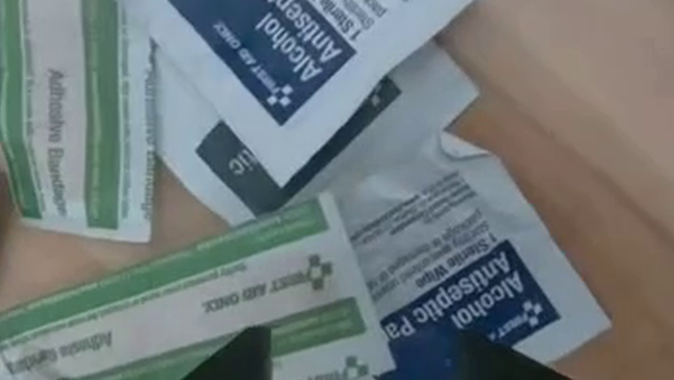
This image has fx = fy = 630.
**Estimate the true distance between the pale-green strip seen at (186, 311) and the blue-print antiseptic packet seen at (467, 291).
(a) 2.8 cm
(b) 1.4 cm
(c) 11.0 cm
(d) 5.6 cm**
d

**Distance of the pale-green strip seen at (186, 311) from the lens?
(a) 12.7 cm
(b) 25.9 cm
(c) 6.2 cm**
a

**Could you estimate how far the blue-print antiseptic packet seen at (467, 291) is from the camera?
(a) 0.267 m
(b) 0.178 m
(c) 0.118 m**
c

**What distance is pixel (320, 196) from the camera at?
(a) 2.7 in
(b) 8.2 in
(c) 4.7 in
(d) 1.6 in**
c

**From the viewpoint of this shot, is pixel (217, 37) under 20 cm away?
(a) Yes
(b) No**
a

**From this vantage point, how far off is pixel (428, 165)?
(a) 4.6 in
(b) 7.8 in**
a

